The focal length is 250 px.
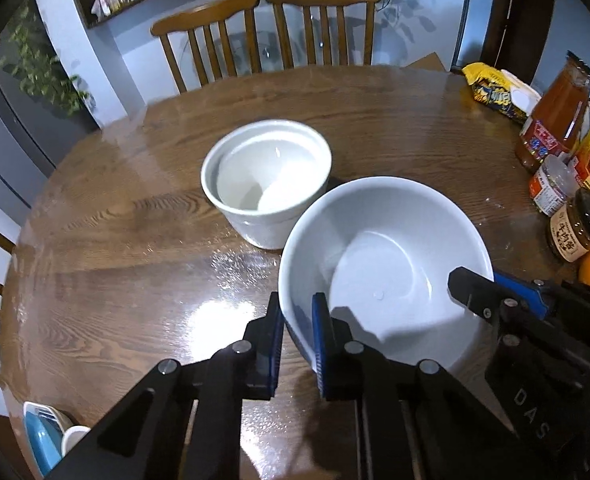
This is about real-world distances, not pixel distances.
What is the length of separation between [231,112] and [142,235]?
196 mm

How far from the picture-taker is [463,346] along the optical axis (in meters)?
0.091

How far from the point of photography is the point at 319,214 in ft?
0.411

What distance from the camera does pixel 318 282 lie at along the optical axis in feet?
0.463

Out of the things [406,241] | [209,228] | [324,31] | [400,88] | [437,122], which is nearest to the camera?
[406,241]

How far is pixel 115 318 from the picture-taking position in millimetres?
173

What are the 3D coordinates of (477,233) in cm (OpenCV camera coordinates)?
(10.2, -0.4, 10.9)

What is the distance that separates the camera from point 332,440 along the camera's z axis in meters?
0.120

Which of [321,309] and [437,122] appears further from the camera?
[437,122]

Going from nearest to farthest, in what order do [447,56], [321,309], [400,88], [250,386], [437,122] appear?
[250,386] → [321,309] → [437,122] → [400,88] → [447,56]

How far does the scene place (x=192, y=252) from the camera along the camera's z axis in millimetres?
196

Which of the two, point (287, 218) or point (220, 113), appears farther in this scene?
point (220, 113)

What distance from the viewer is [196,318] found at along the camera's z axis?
169 mm

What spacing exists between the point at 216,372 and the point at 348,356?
43 mm

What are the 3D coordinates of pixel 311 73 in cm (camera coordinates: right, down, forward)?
(2.4, -26.5, 32.4)

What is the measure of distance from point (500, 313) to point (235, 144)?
0.191 metres

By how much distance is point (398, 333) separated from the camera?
13.1 cm

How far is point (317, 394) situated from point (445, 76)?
51.7 centimetres

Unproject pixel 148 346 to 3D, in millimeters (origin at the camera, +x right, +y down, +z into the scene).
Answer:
(-121, 87, 161)

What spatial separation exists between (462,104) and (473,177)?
17.0cm

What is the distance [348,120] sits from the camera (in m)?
0.256

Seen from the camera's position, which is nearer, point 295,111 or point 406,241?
point 406,241

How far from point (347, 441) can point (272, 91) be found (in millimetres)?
400
